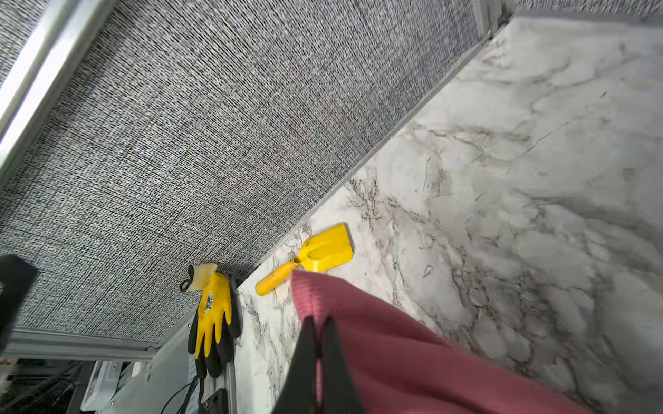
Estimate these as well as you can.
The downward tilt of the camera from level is 44°.
